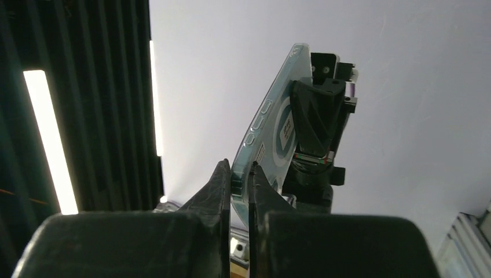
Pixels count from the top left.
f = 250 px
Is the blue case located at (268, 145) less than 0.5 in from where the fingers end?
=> no
